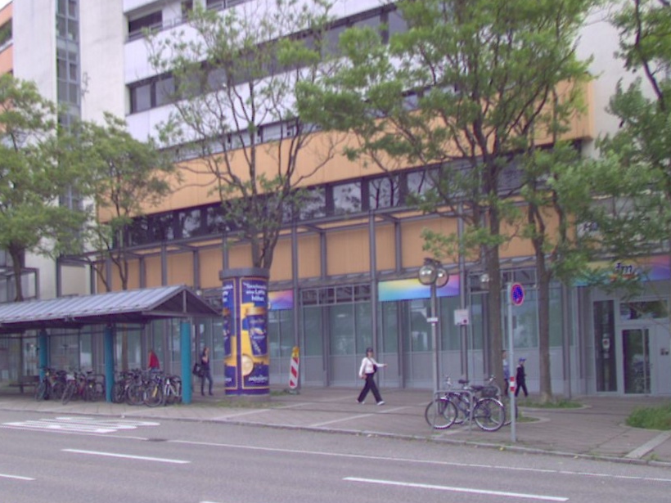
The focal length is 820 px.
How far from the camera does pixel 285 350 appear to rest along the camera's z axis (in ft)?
114

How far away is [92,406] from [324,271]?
1143 centimetres

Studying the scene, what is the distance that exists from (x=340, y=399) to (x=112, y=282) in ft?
55.6

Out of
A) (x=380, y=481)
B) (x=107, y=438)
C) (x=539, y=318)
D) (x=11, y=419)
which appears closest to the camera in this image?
(x=380, y=481)

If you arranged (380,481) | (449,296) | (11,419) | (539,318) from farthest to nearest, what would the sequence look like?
1. (449,296)
2. (539,318)
3. (11,419)
4. (380,481)

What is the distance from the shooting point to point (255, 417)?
70.7ft

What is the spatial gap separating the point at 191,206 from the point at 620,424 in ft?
77.3

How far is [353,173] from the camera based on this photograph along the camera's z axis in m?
33.8

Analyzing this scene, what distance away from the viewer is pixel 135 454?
14.1m

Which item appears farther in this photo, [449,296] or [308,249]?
[308,249]

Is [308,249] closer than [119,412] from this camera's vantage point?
No

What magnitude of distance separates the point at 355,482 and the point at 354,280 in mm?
22511

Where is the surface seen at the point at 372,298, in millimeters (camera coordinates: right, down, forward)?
(1298, 1668, 30002)

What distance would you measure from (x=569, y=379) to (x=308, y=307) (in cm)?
1167

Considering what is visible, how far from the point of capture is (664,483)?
1132 cm

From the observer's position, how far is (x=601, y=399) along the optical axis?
27.3 meters

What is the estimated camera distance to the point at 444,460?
1402 centimetres

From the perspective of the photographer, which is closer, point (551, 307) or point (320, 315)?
point (551, 307)

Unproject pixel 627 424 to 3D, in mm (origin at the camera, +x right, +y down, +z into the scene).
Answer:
(6526, 3829, 18979)

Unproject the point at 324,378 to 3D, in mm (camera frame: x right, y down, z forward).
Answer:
(-488, 5031, 33125)

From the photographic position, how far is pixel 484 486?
1080cm

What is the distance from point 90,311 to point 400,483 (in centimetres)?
1722

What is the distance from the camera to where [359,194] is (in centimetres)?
3691
